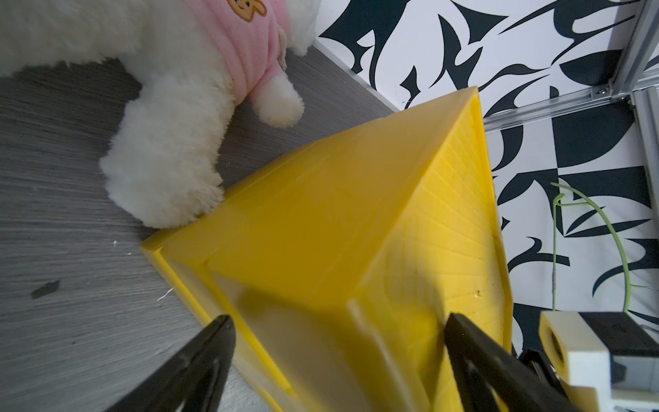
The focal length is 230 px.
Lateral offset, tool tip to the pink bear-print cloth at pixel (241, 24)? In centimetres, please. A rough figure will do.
8 left
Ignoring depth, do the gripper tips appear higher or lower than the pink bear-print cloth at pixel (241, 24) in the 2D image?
lower
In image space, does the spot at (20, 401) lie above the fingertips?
no
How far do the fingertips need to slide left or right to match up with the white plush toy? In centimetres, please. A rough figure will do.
10 left
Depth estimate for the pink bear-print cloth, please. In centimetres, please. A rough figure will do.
19
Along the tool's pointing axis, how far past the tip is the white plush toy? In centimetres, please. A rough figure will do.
14
